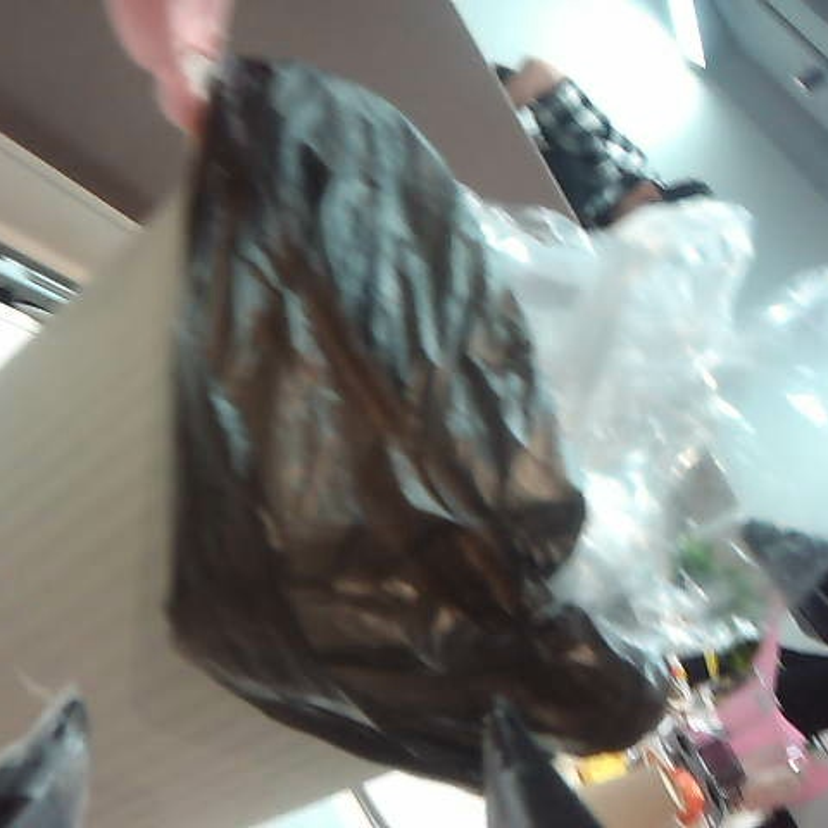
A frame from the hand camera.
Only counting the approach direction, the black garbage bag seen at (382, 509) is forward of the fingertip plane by 0.059 meters.
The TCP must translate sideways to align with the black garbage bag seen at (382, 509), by 0.013 meters right.
